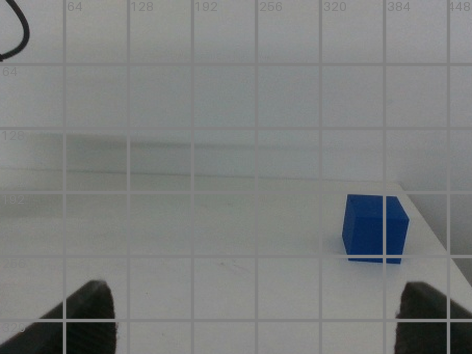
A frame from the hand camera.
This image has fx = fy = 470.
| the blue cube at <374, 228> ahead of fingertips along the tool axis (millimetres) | 325 |
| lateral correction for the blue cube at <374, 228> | right |
